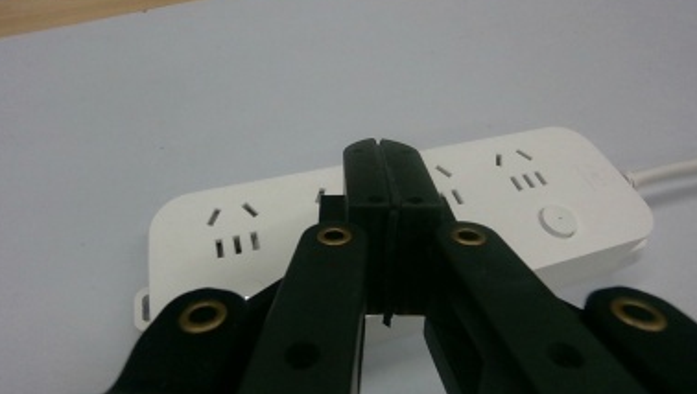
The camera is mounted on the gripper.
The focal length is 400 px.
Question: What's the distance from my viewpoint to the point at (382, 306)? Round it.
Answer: 9 centimeters.

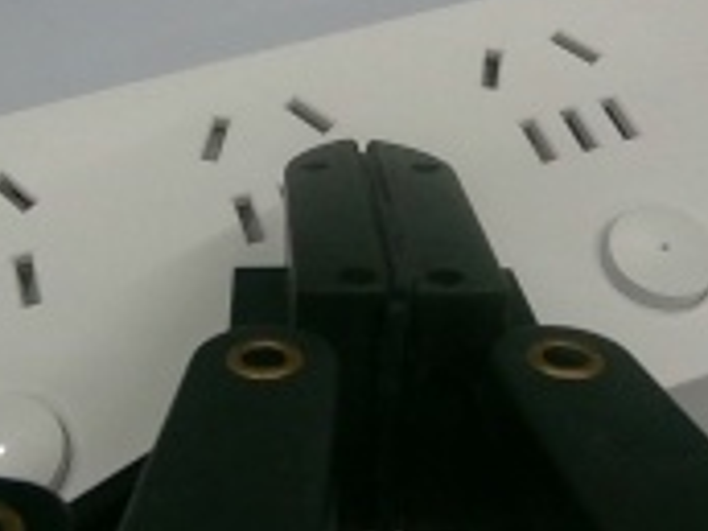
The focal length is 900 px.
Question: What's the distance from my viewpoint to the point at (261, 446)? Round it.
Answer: 7 centimeters.

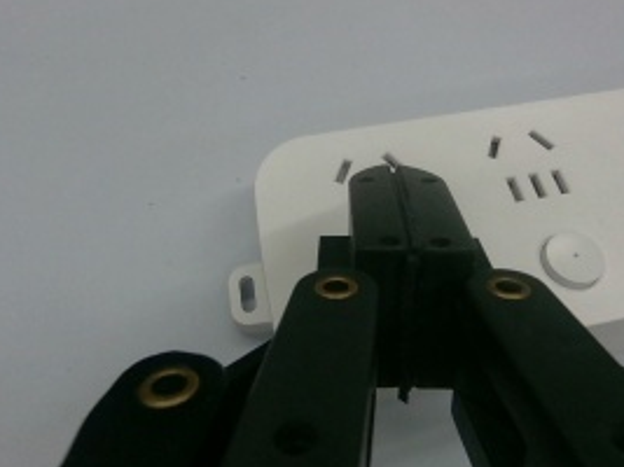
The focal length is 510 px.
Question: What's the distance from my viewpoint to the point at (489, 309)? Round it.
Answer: 7 centimeters.

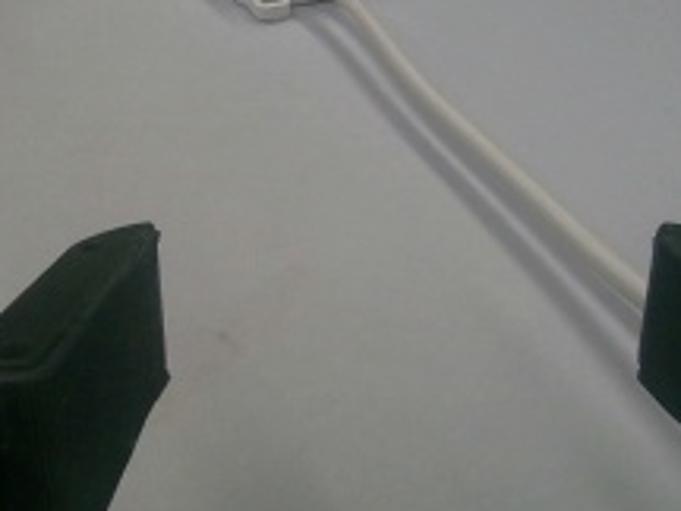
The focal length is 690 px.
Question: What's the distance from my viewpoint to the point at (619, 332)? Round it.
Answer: 19 centimeters.

